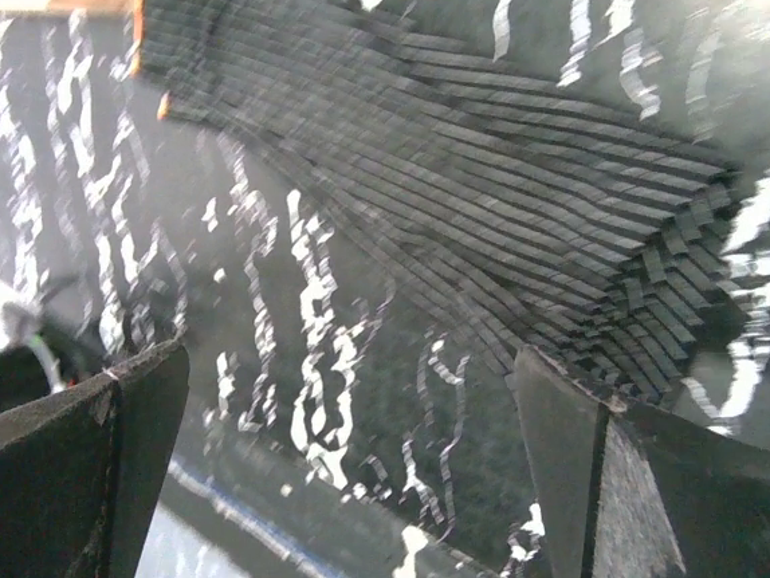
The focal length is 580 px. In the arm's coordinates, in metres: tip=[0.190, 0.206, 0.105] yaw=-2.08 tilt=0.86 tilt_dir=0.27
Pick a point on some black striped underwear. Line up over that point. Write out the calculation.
Black striped underwear: at (530, 207)
Going straight down, the gripper lands at: (511, 275)
Gap right in the picture ≈ 0.006 m
Gap up in the picture ≈ 0.026 m
Picture right, in the arm's axes = (cos(yaw), sin(yaw)) = (cos(-2.08), sin(-2.08)) = (-0.487, -0.873)
Picture up, in the arm's axes = (-sin(yaw), cos(yaw)) = (0.873, -0.487)
Move = gap right × picture right + gap up × picture up = 0.006 × (-0.487, -0.873) + 0.026 × (0.873, -0.487) = (0.020, -0.018) m
New position = tip + move = (0.190, 0.206) + (0.020, -0.018) = (0.210, 0.188) m
Distance to move = √(0.020² + (-0.018)²) = 0.027 m
Lined up before moving (within 0.02 m)? 0.027 ≥ 0.02, so no
